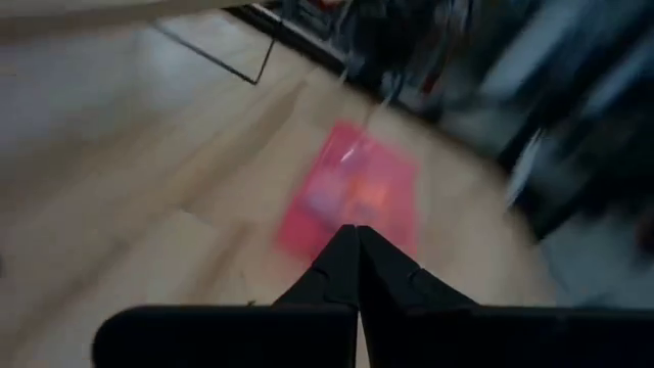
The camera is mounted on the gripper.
What depth would a depth sensor at the camera report for pixel column 513, row 241? Answer: roughly 23.5 in
Depth check: which is nearer the camera, pixel column 67, row 314 or pixel column 209, row 15? Answer: pixel column 67, row 314
What's the camera's distance to pixel column 362, row 87? Answer: roughly 28.7 in
Check whether the distance from the camera to pixel column 374, row 79 is below 70 in. (yes/no) Answer: yes
